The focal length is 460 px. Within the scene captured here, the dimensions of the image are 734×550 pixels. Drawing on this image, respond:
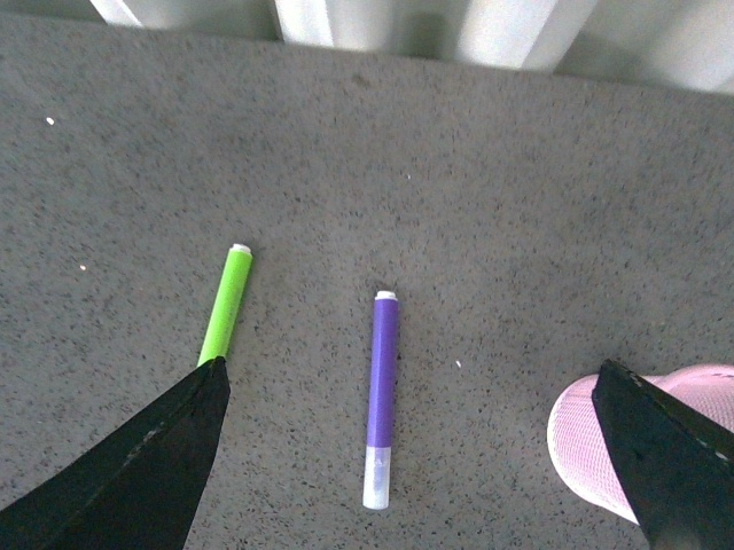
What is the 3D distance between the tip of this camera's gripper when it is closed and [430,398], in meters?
0.203

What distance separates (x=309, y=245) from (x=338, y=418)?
117 millimetres

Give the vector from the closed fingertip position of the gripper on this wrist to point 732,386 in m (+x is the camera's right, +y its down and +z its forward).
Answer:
(0.151, 0.025, 0.096)

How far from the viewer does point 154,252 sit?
31.4 centimetres

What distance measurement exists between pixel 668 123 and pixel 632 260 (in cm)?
12.0

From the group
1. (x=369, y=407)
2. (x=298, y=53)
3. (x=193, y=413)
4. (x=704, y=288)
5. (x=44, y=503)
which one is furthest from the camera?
(x=298, y=53)

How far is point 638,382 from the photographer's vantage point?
89 mm

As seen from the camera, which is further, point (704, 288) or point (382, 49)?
point (382, 49)

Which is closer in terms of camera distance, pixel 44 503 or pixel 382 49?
pixel 44 503

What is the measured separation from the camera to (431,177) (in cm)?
33.3

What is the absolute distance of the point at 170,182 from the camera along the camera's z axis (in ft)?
1.074

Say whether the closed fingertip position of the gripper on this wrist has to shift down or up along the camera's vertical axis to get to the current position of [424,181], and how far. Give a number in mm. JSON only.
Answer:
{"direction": "up", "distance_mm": 94}

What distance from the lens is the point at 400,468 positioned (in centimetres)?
28.4

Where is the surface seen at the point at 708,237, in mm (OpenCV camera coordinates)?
(247, -32, 328)

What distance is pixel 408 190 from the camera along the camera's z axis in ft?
1.083

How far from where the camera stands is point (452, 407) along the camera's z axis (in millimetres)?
294

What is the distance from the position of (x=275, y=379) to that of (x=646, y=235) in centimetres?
27.9

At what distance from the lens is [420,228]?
1.061 feet

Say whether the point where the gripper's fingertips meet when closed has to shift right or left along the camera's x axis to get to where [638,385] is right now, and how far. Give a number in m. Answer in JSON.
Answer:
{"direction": "right", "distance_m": 0.043}

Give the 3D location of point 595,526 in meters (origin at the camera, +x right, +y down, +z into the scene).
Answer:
(0.141, 0.151, 0.279)

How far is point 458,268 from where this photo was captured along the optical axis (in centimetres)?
31.7

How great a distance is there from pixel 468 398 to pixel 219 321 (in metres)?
0.168

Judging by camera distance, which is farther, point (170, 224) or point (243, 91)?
point (243, 91)

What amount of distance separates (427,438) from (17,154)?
1.157 ft

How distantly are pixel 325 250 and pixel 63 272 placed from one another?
0.179 meters

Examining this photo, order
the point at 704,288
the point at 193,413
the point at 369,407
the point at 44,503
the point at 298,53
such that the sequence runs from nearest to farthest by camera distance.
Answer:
the point at 44,503
the point at 193,413
the point at 369,407
the point at 704,288
the point at 298,53

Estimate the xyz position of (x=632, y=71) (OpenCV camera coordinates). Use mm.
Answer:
(221, -175, 377)
